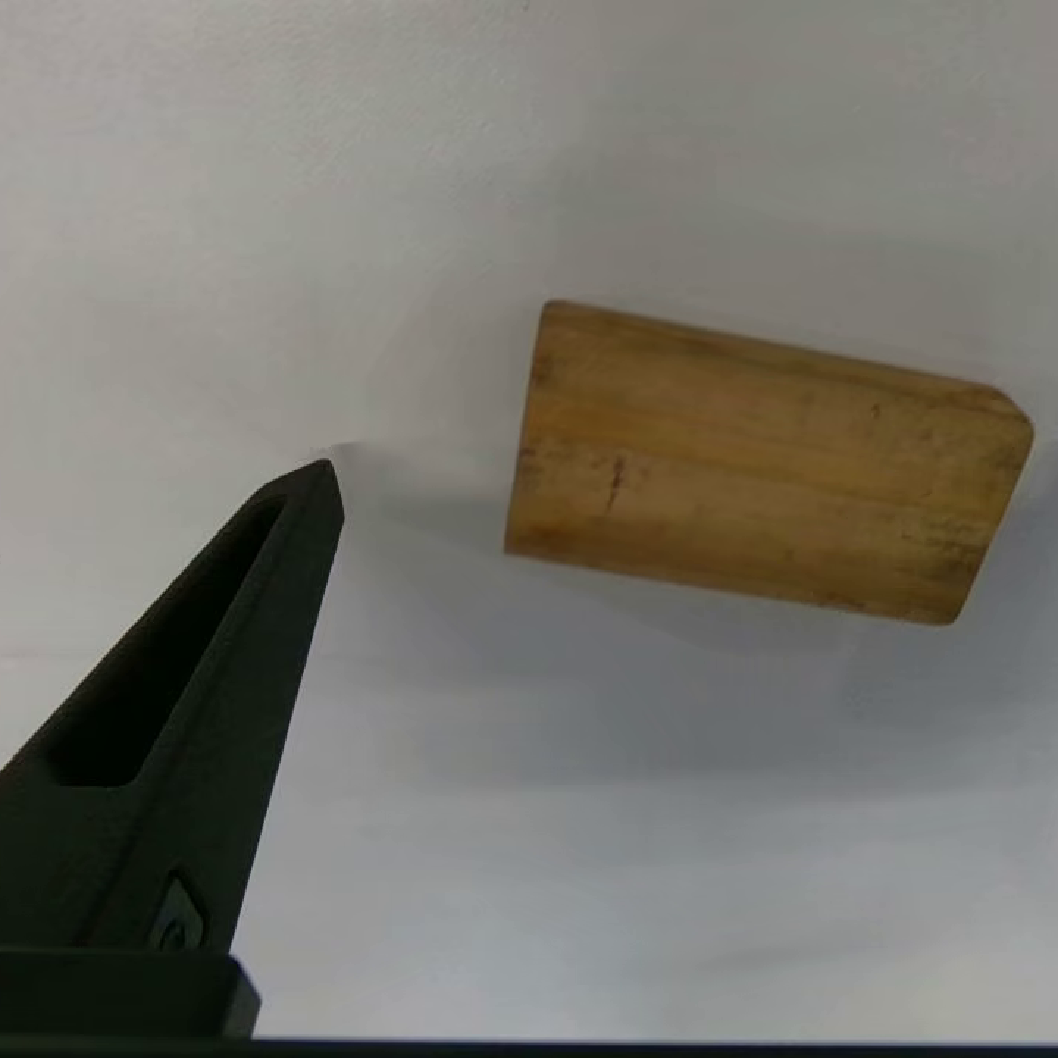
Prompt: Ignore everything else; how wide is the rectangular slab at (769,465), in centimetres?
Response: 3.4

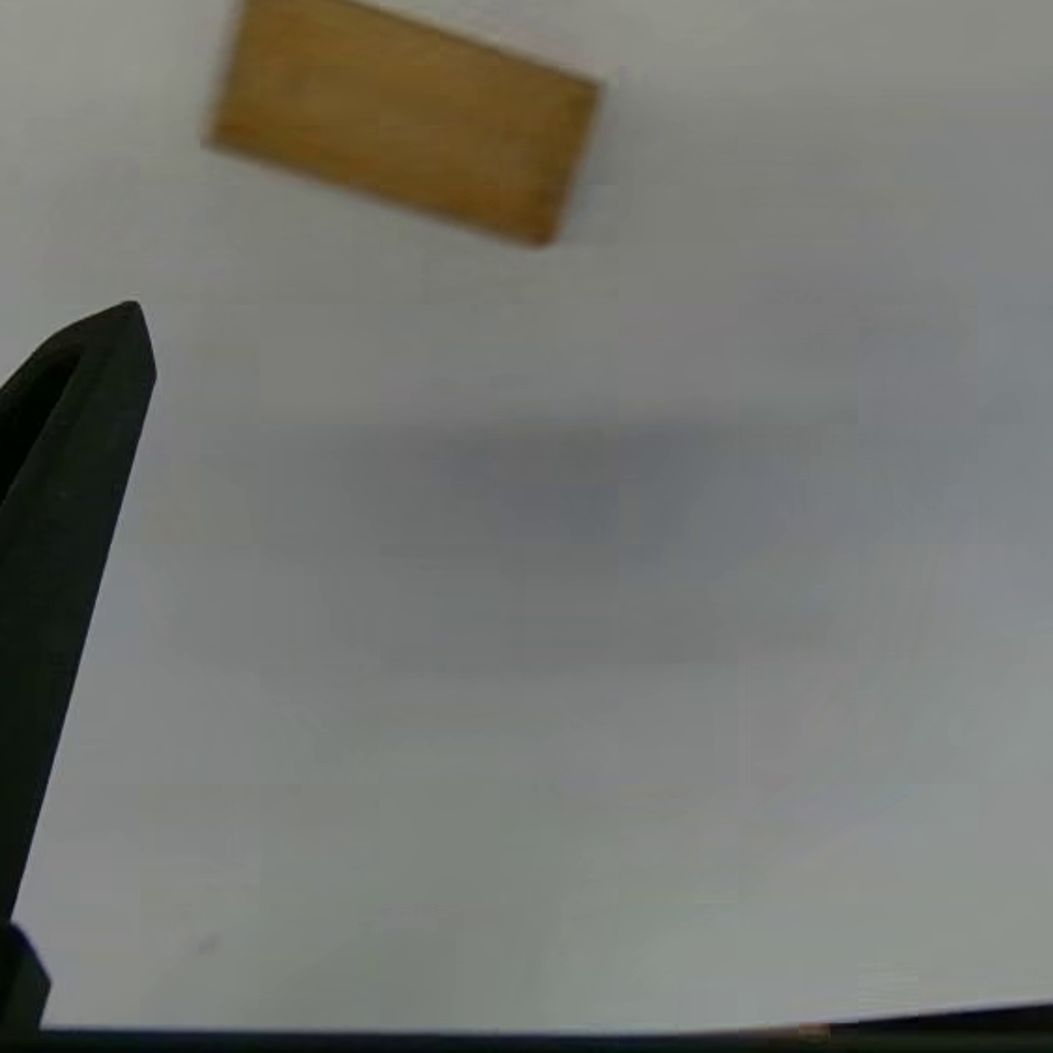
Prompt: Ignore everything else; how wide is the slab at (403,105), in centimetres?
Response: 2.9

